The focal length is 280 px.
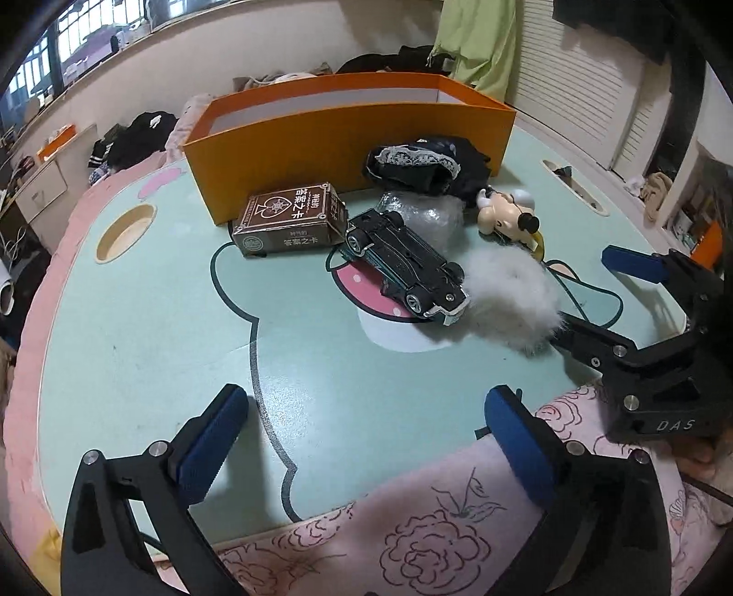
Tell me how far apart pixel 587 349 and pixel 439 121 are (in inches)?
6.35

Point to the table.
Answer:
(138, 330)

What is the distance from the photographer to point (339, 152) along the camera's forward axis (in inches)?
6.25

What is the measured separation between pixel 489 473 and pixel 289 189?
17.9 cm

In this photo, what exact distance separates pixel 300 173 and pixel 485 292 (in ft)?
0.43

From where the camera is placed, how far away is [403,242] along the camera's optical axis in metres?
0.13

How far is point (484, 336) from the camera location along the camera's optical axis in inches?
5.20

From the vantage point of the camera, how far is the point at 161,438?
0.10 meters

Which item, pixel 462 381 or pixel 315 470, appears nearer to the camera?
pixel 315 470

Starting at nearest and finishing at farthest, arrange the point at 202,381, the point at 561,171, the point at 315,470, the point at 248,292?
1. the point at 315,470
2. the point at 202,381
3. the point at 248,292
4. the point at 561,171

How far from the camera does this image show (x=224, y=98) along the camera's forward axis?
18.3 centimetres

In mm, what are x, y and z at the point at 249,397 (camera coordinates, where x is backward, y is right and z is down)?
(-116, -51, 40)

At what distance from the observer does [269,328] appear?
0.446 feet

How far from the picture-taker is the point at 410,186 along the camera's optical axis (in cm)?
14.8

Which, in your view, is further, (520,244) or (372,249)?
(520,244)

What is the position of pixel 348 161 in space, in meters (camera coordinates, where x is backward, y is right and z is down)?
(-0.166, -0.010, -0.094)

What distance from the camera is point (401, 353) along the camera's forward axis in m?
0.13

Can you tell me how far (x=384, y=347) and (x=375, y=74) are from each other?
26.0cm
